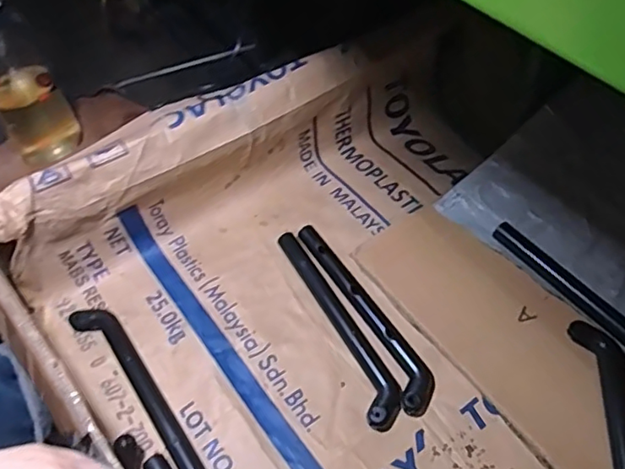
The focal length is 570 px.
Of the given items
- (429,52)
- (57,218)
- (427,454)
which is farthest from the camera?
(429,52)

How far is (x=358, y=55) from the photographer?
679 mm

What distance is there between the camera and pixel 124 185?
61.7 centimetres

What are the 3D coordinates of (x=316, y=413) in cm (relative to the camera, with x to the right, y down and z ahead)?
(0.4, 18.1, 57.0)

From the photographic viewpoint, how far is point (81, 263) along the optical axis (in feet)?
2.154

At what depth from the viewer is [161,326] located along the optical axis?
0.630 metres

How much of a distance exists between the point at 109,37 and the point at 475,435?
49.39 inches

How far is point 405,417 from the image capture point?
0.563m

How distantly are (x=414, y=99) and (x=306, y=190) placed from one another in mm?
197

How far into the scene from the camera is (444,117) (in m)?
0.776

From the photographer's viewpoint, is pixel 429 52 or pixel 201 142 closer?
pixel 201 142

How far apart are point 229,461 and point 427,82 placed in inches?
20.98

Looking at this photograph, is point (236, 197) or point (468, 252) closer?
point (468, 252)

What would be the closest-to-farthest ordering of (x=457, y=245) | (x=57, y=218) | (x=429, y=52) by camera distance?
(x=57, y=218), (x=457, y=245), (x=429, y=52)

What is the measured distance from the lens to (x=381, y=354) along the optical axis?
58.7cm

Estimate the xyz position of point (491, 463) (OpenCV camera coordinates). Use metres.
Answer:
(0.171, 0.218, 0.537)

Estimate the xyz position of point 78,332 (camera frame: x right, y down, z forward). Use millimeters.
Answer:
(-260, 109, 627)

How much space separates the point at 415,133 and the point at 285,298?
12.44 inches

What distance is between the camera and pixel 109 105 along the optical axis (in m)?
0.819

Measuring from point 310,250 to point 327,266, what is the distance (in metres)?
0.033

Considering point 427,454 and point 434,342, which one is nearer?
point 427,454

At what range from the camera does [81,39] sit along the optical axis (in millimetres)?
1355

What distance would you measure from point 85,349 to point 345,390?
286 millimetres
